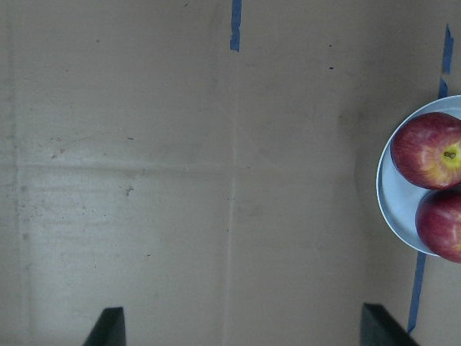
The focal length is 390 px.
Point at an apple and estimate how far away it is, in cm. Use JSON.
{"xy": [433, 149], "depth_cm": 37.4}
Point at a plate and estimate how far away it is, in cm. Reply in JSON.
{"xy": [399, 196], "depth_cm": 44.9}
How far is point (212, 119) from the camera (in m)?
0.440
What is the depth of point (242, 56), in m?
0.429
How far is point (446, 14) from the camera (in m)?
0.420
